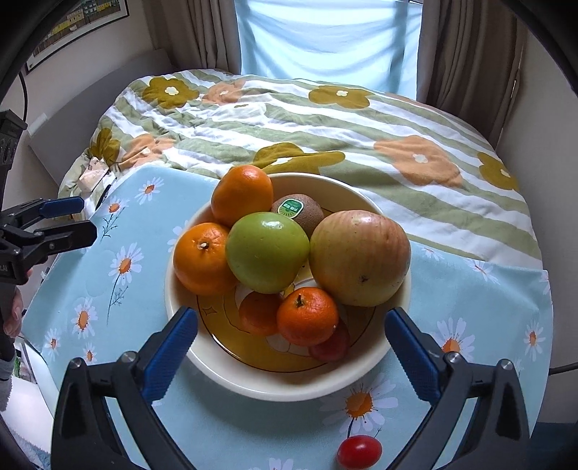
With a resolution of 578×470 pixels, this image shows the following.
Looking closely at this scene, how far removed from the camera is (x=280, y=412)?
136 mm

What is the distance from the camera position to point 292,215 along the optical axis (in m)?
0.177

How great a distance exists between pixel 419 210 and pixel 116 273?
1.914ft

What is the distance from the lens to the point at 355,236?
124mm

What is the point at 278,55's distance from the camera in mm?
1000

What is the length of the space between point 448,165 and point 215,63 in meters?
1.433

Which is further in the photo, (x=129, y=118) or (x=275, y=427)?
(x=129, y=118)

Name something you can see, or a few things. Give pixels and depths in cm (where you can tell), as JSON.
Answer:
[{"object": "daisy cloth", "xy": [119, 231], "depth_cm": 24.6}, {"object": "stickered kiwi", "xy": [300, 213], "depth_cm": 17.9}, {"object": "cherry tomato", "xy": [359, 449]}, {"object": "red fruit", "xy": [331, 347], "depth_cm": 13.6}]

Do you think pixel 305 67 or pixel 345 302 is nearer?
pixel 345 302

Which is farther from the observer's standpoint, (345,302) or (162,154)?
(162,154)

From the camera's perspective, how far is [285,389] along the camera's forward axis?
0.398ft

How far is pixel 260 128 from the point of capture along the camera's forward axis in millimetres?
671

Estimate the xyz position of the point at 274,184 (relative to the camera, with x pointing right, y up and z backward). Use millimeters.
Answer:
(-15, 62, -217)

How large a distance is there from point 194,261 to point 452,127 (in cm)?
104.4

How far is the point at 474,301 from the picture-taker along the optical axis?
163 millimetres

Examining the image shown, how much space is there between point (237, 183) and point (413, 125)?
789 mm

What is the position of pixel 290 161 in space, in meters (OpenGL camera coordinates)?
(0.002, 0.212, -0.521)

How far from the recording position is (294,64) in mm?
1028
